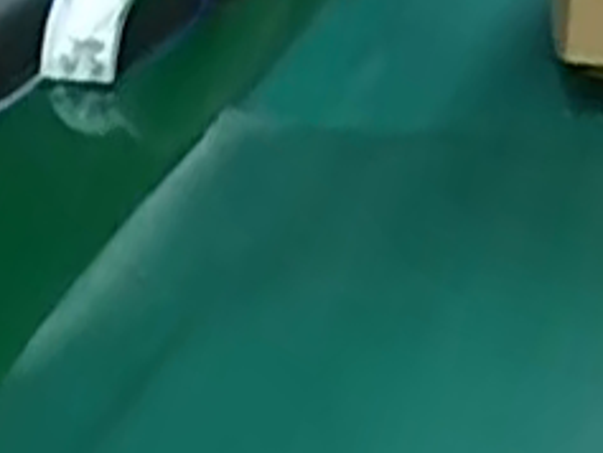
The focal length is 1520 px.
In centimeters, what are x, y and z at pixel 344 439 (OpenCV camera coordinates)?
(1.3, 6.6, 47.3)

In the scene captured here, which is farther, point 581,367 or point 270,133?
point 270,133

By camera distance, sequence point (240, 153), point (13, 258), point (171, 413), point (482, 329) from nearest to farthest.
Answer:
point (171, 413) < point (482, 329) < point (240, 153) < point (13, 258)

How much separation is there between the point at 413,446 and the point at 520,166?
165mm

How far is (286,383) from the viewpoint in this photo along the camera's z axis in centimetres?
49.6

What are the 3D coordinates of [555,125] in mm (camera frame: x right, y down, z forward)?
(101, -40, 605)

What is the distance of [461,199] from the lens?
0.60m

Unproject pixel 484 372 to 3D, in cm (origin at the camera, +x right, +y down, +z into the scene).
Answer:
(6.2, 4.9, 51.0)

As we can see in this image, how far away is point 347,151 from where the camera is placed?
63.6cm

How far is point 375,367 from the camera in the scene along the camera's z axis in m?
0.51

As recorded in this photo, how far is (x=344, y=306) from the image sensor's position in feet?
1.77

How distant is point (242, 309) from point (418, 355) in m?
0.06

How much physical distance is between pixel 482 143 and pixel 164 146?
206mm

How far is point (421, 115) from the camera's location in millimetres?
634

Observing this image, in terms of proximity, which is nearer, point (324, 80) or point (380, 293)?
point (380, 293)

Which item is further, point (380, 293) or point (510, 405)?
point (380, 293)

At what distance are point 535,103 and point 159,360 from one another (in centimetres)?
20.4

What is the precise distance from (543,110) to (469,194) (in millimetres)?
45

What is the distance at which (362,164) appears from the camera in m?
0.62

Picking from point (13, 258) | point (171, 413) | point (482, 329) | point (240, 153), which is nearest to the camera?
point (171, 413)

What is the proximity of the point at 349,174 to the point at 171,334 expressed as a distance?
0.14 m

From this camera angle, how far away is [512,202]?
591mm

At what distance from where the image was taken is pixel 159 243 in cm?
54.7
